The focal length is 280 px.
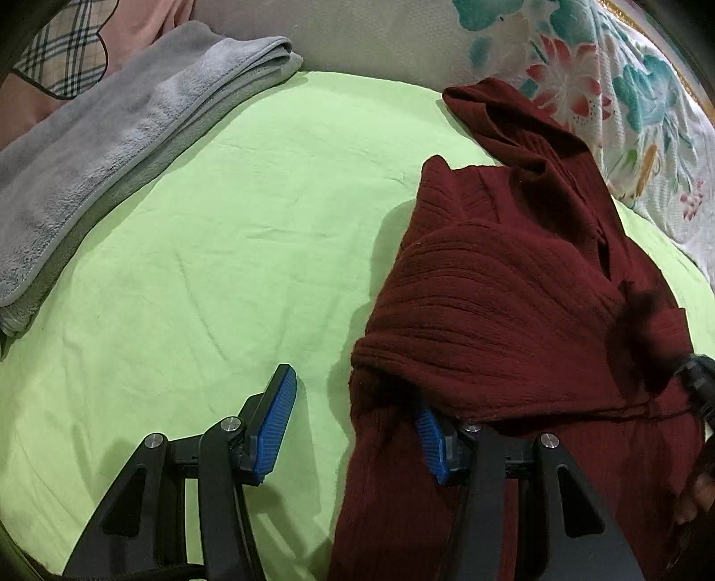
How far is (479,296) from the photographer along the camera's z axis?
94mm

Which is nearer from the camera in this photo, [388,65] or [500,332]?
[500,332]

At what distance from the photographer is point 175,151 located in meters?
0.196

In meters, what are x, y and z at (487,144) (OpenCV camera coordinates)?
(0.148, -0.171, 0.240)

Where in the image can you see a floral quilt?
[626, 90]

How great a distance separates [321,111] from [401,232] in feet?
0.573

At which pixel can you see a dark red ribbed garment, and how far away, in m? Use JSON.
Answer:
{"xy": [514, 291], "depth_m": 0.095}

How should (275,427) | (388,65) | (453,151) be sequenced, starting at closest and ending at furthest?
(275,427), (453,151), (388,65)

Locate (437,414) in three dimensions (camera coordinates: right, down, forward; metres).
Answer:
(0.029, 0.038, 0.085)

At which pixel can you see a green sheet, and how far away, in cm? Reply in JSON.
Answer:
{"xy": [224, 246], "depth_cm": 15.1}

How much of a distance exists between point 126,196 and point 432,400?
10.42 inches

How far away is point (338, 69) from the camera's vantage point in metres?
0.294

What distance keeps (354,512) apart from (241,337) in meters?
0.093

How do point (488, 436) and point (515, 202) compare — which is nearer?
point (488, 436)

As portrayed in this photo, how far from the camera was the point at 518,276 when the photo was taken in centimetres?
9.6

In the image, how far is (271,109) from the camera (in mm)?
233

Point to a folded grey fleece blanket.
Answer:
(112, 148)

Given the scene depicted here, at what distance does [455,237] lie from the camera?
108mm

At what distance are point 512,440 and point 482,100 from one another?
1.170 ft

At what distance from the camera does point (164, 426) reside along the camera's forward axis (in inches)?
3.70

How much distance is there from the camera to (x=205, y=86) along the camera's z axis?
0.185 meters
